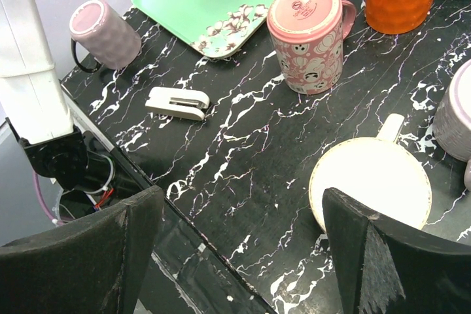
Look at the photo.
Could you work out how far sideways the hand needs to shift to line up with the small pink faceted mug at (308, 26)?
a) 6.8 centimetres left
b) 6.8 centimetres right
b)
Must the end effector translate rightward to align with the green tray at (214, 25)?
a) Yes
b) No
b)
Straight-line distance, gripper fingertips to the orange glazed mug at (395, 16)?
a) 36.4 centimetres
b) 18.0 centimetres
a)
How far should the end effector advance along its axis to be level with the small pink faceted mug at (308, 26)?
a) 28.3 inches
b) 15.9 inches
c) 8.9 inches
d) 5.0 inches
c)
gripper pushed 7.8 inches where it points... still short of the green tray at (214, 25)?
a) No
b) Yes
b)
